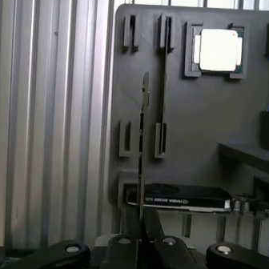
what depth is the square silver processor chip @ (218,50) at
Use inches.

12.8 in

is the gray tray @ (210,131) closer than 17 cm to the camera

nope

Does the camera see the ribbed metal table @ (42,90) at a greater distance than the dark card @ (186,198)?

yep

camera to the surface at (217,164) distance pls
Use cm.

34.8 cm

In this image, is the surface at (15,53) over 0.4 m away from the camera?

nope

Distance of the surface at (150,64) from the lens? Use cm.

33.5 cm

